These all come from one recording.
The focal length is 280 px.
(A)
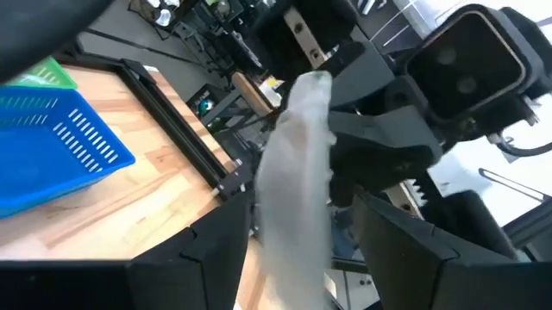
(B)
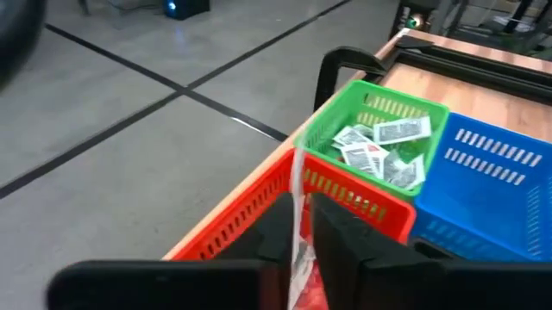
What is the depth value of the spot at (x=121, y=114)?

About 174.0cm from the camera.

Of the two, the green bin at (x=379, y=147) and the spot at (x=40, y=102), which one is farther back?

Farther: the spot at (x=40, y=102)

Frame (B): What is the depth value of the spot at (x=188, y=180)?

Close to 137.7cm.

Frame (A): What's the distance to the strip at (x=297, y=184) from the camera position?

Approximately 8.4cm.

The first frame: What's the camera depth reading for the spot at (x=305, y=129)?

Close to 8.4cm.

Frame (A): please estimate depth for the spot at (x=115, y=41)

Roughly 262.3cm from the viewpoint.

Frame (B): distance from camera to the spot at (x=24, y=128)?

Depth: 161.9cm.

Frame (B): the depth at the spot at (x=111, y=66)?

Somewhere near 217.4cm.

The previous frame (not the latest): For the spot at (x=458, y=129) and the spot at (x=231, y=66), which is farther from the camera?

That's the spot at (x=231, y=66).

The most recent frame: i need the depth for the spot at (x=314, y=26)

The camera is 291.5cm from the spot at (x=314, y=26).

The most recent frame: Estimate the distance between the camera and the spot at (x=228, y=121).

171.5cm, roughly.

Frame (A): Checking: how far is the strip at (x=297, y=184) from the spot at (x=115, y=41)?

Estimated: 317.3cm.

